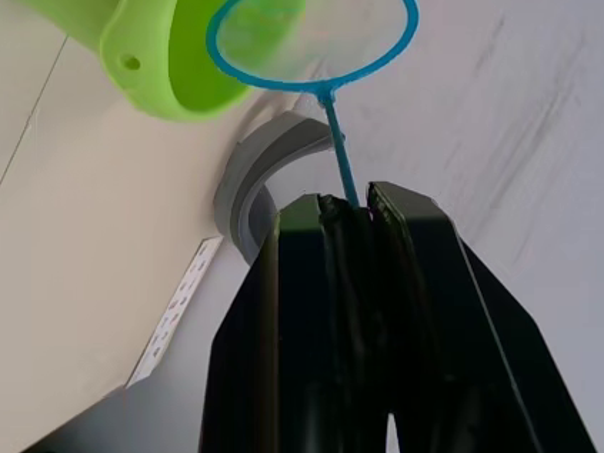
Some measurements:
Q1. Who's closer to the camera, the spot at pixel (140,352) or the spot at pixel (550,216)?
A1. The spot at pixel (550,216)

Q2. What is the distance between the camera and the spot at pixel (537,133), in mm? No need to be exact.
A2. About 632 millimeters

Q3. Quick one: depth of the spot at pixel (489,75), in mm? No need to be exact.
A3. About 641 millimeters

